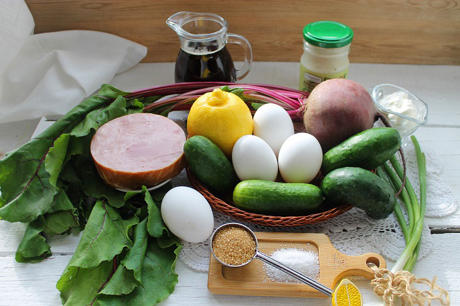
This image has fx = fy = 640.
Estimate how far from the lens the white lace doily at pixel <354, 221> is. Roughly is fine.
Answer: Roughly 25 inches
depth of the round ham slice at pixel <138, 151>
Roughly is fine.
Answer: Roughly 25 inches
Find the depth of the green onion at pixel <411, 206>. Roughly is fine.
Answer: Roughly 25 inches
For this image, determine the depth of the metal measuring spoon at pixel <271, 262>. Roughly is fine.
Answer: Roughly 22 inches
I'm trying to figure out if the cucumber at pixel <277, 198> or point <204, 83> is closer to the camera. Which?
Answer: The cucumber at pixel <277, 198>
Let me know the depth of the wicker basket at pixel <263, 218>. Roughly is fine.
Answer: Roughly 23 inches
Work out whether point <126, 147> or point <426, 72> is the more distant one.
Answer: Point <426, 72>
